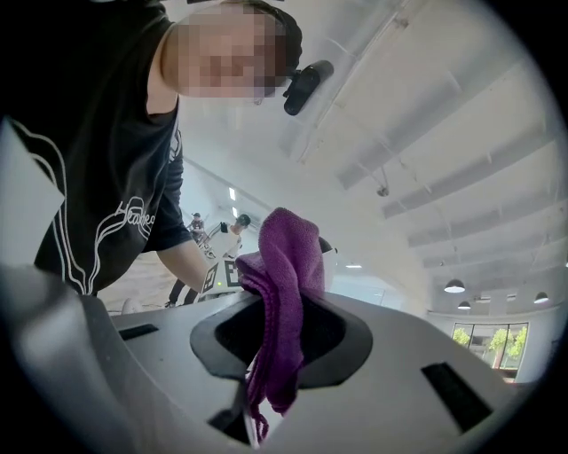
Give me the range from the camera to the spot at (336, 185).
a. 3.26 m b. 1.70 m
a. 3.26 m
Give me the range from the camera to the spot at (354, 242).
a. 1.89 m b. 3.24 m
b. 3.24 m
Give me the range from the camera to the spot at (396, 195).
a. 26.55 m b. 5.82 m c. 2.72 m d. 12.43 m
c. 2.72 m
Give me the range from the camera to the spot at (339, 198).
a. 3.27 m b. 9.09 m c. 5.45 m d. 1.96 m
a. 3.27 m
